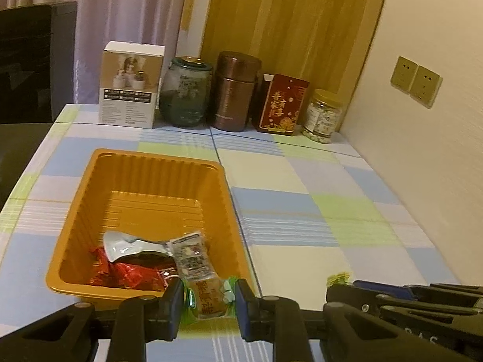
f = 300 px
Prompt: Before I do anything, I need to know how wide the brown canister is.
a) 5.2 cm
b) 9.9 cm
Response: b

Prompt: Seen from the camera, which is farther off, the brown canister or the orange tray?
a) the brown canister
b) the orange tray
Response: a

